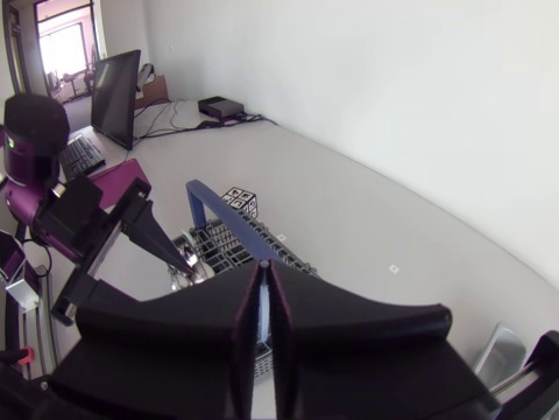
[INFO] point (113, 281) z distance from camera: 436 mm
[INFO] sensor-to-point (408, 68) distance: 524 mm
[INFO] estimated depth of point (110, 173): 752 mm
[INFO] point (373, 175) observed depth: 723 mm
[INFO] estimated depth of point (139, 18): 1726 mm
